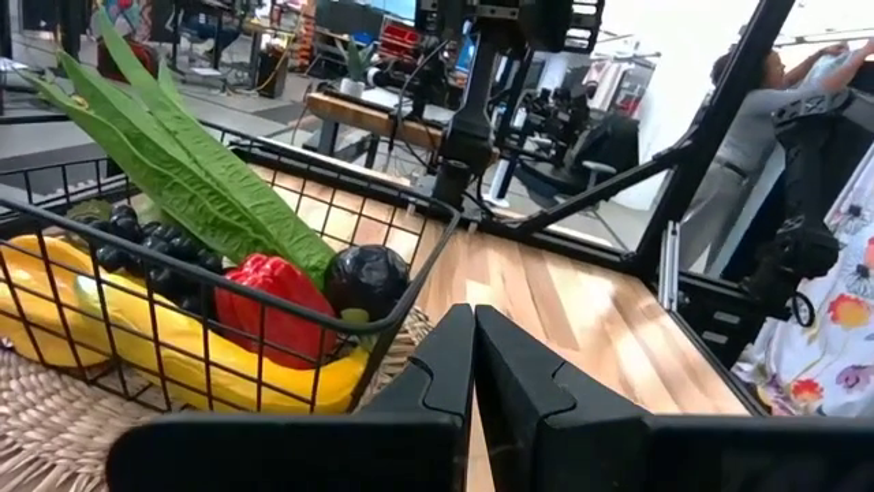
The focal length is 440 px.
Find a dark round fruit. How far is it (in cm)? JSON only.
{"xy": [362, 280], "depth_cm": 30.3}
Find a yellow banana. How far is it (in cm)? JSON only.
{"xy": [164, 342], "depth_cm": 24.8}
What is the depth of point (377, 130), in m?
1.77
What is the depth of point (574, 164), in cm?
315.0
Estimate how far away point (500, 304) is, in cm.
53.4
